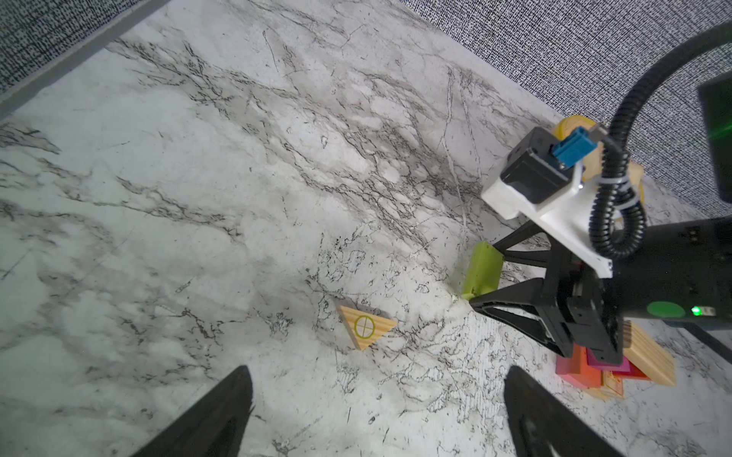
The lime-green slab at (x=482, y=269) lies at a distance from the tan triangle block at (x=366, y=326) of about 12.6 centimeters.
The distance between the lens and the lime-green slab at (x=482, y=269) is 25.4 centimeters.
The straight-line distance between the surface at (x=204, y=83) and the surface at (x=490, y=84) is 44.4 centimeters.
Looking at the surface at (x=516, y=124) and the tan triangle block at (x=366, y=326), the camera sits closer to the tan triangle block at (x=366, y=326).
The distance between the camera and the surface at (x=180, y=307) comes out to 19.0 centimeters.
